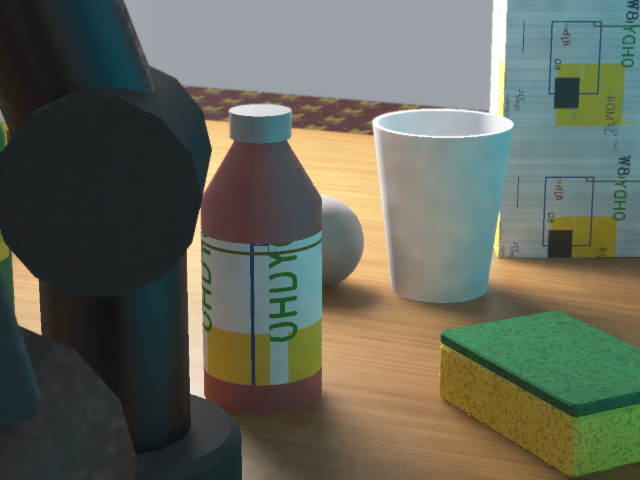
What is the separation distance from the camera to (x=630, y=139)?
1.00 metres

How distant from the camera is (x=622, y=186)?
3.296ft

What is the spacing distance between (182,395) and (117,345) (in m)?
0.04

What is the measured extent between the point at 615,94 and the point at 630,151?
0.04m

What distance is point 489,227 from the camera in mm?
924

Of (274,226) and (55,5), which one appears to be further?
(274,226)

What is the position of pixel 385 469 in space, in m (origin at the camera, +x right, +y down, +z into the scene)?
(0.029, 0.103, 0.698)

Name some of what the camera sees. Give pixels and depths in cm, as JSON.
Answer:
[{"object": "cup", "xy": [441, 199], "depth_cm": 90.3}, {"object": "bottle", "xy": [261, 271], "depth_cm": 74.1}]

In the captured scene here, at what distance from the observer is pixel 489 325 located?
780 mm

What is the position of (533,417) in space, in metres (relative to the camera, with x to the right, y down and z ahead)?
(0.097, 0.080, 0.706)

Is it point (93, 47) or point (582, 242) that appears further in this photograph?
point (582, 242)

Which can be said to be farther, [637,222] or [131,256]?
[637,222]

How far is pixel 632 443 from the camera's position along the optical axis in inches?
27.48

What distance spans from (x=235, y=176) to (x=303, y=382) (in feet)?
0.35

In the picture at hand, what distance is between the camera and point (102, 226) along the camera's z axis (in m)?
0.59

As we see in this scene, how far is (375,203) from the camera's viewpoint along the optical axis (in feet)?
3.79

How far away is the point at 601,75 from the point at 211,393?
36.2cm

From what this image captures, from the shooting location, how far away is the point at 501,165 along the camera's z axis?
91.4 centimetres
